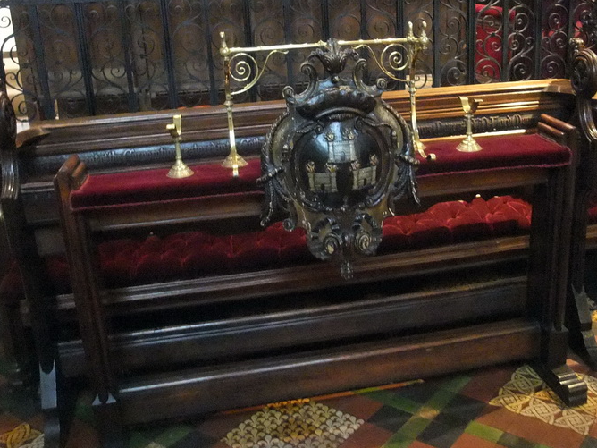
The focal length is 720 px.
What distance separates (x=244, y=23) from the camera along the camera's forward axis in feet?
13.0

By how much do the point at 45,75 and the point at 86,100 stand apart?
24cm

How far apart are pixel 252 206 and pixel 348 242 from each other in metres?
0.40

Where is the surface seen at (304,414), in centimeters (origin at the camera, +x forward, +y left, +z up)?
(322, -3, -85)

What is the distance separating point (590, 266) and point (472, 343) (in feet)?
4.10

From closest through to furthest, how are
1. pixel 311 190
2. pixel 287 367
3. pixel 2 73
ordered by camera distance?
pixel 311 190, pixel 287 367, pixel 2 73

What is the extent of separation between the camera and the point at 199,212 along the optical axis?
280 centimetres

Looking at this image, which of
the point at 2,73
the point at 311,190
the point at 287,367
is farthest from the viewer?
the point at 2,73

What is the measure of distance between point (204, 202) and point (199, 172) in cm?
15

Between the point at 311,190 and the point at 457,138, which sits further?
the point at 457,138

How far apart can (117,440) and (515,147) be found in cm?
202

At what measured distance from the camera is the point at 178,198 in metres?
2.69

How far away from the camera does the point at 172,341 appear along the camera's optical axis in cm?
315

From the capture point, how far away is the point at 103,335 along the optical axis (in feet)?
9.56

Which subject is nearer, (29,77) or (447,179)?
(447,179)

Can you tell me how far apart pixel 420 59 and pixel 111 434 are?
2743mm

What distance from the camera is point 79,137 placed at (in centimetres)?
361

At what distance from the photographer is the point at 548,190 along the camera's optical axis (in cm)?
303

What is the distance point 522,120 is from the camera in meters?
3.88

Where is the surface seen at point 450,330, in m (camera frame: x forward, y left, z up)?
(3.32, -0.71, -0.50)

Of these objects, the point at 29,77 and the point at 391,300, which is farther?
the point at 29,77

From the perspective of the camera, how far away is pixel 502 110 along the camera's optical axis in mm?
3867

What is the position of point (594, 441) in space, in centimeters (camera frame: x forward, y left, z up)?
(289, -122, -90)
